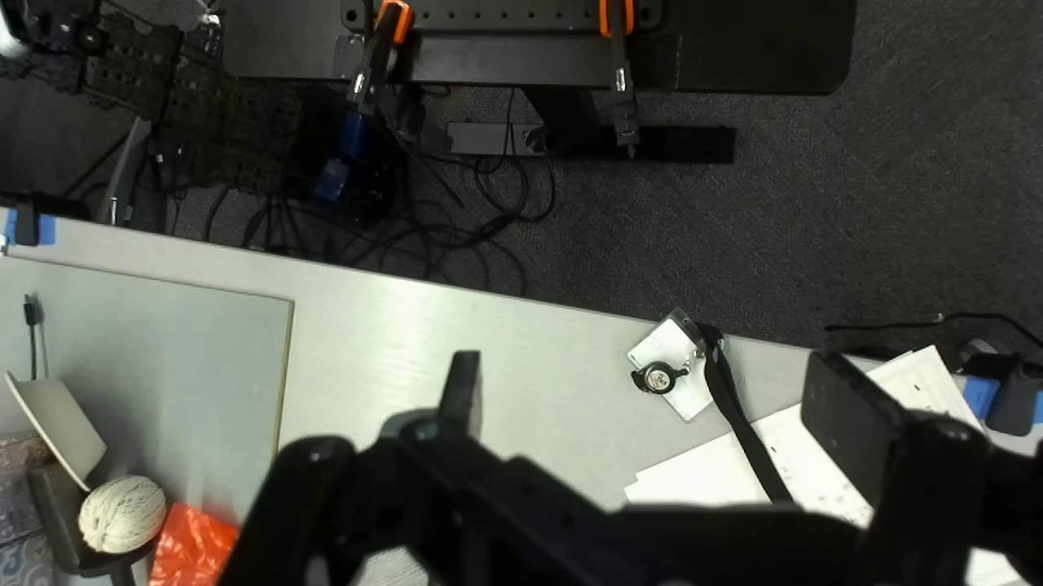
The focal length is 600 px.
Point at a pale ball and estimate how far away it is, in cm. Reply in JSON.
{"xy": [122, 513], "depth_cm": 63.9}
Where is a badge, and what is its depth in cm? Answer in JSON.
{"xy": [670, 347], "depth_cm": 56.4}
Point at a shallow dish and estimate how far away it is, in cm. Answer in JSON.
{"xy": [60, 422], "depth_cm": 63.6}
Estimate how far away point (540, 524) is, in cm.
8.4
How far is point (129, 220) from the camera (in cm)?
168.1
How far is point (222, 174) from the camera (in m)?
1.086
